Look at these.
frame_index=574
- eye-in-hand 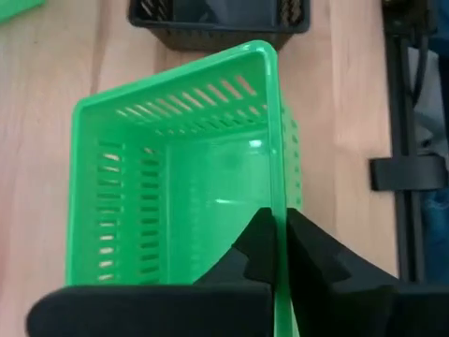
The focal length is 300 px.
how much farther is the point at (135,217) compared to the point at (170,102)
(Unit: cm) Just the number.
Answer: 2.5
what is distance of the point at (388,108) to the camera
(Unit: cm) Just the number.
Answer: 22.8
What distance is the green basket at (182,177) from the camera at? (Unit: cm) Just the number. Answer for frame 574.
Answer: 19.3
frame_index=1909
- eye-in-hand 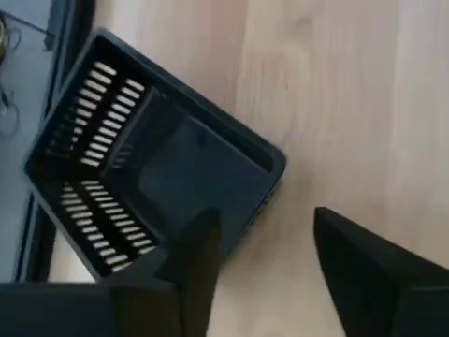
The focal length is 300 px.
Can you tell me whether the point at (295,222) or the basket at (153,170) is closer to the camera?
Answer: point at (295,222)
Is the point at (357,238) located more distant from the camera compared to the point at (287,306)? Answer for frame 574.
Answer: Yep.
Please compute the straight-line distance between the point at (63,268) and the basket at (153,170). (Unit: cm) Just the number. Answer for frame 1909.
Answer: 11.4
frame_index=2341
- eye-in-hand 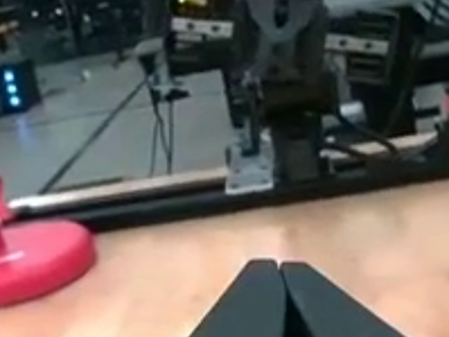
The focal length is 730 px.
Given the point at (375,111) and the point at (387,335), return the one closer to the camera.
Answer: point at (387,335)
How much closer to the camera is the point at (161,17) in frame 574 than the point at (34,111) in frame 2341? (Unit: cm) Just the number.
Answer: 422.2
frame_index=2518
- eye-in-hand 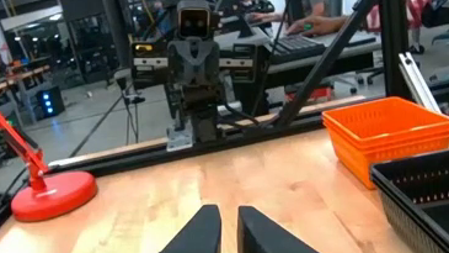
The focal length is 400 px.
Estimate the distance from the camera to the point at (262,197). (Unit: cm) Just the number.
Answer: 53.8
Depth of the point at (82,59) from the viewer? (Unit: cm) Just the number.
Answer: 443.1
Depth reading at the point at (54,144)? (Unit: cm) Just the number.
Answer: 342.4
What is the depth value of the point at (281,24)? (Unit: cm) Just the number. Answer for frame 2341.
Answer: 55.8
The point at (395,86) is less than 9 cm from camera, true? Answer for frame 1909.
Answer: Nope.
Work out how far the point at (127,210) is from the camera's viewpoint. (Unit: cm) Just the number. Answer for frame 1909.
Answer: 22.4
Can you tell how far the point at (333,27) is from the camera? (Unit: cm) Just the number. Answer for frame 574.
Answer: 24.0
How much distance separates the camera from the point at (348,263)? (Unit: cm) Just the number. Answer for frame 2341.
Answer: 59.7
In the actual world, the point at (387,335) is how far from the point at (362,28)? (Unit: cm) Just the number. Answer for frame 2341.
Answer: 52.8
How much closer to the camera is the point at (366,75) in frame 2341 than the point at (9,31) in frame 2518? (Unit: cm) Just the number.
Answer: 361.3
